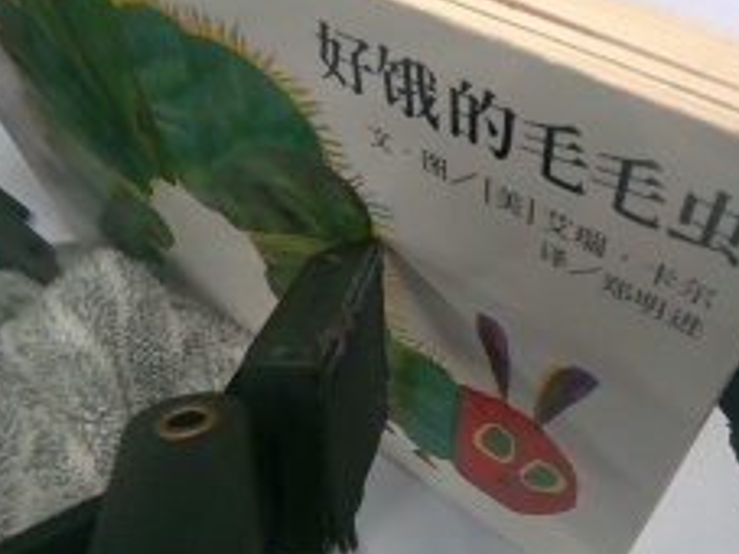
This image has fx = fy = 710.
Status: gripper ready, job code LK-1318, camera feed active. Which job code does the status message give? The job code is LK-1318.
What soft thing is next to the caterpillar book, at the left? A grey fluffy cloth
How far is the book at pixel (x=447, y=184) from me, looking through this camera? 77 millimeters.
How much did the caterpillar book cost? Can't tell from the photo
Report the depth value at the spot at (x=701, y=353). 69 millimeters.
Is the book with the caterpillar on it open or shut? The book is shut.
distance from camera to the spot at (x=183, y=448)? 69 millimeters.
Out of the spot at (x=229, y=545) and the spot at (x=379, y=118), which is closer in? The spot at (x=229, y=545).
